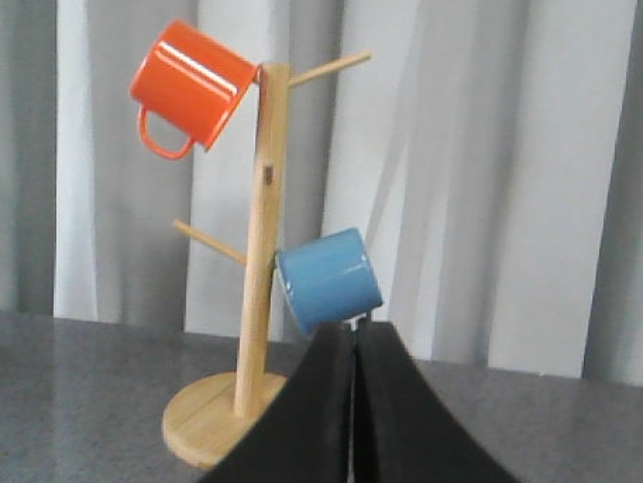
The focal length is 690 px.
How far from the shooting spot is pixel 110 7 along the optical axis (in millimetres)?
630

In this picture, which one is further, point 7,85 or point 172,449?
point 7,85

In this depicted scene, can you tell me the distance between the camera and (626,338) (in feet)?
2.298

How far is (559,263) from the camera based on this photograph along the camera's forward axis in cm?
66.7

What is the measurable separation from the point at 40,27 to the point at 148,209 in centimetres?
20.3

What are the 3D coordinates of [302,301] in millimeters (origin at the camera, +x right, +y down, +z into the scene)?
(-14, 44, 516)

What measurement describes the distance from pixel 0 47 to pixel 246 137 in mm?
246

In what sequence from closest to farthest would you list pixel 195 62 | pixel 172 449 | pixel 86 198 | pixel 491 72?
pixel 195 62 → pixel 172 449 → pixel 491 72 → pixel 86 198

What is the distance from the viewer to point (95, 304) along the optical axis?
0.733 m

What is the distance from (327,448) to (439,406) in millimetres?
15

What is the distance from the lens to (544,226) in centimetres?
65.9

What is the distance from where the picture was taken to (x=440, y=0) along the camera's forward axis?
59.7 cm

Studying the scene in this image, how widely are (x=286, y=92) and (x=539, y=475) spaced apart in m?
0.354

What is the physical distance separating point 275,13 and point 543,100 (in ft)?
0.833

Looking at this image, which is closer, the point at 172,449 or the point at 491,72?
the point at 172,449

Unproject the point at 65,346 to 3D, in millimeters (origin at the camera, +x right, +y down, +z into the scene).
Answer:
(-243, 99, 682)

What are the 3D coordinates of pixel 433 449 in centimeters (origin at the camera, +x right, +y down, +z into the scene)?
(1.2, 2.3, 7.7)

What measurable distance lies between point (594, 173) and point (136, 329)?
476mm

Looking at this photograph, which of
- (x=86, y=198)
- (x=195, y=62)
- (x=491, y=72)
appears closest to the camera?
(x=195, y=62)

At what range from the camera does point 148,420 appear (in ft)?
1.892

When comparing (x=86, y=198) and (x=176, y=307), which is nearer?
(x=86, y=198)

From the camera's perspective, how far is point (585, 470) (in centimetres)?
56.0

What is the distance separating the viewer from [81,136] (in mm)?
662
